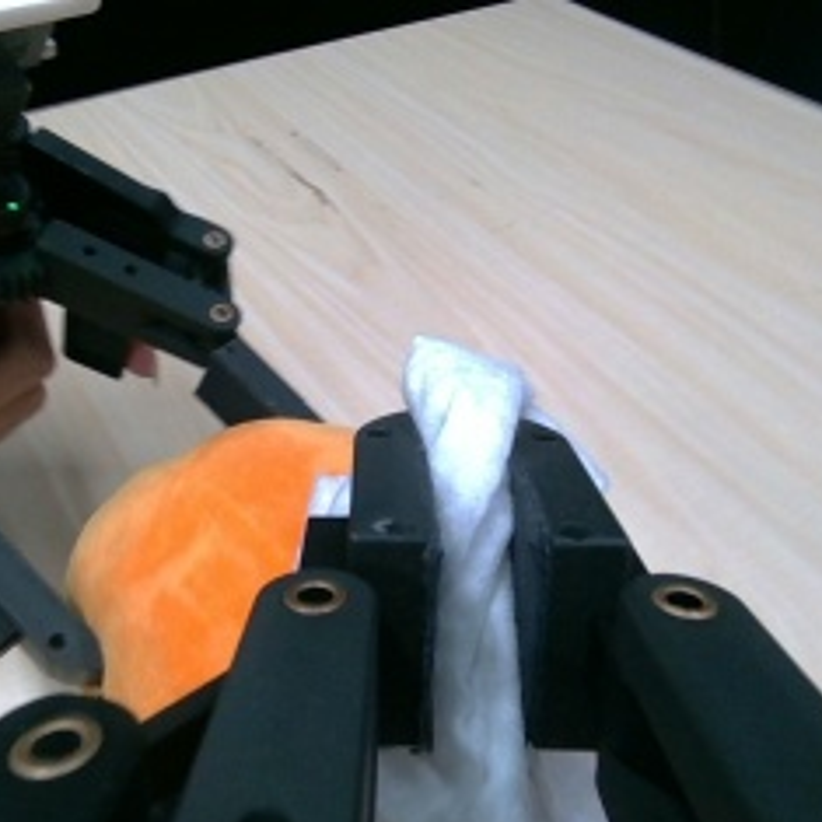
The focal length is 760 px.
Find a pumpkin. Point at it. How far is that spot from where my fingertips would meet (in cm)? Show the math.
Where the fingertips would meet: pixel (437, 464), depth ≈ 11.2 cm
Pumpkin: pixel (194, 533), depth ≈ 11.6 cm
Ahead = object depth − fingertip depth = 11.6 − 11.2 = 0.4 cm
Right of the fingertips ≈ -3.7 cm
Down from the fingertips ≈ 1.1 cm
Straight-line distance = √(ahead² + right² + down²) = √(0.4² + (-3.7)² + 1.1²) = 3.9 cm
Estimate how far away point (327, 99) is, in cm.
49.5
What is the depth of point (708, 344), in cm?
32.7
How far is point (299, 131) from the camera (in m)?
0.463
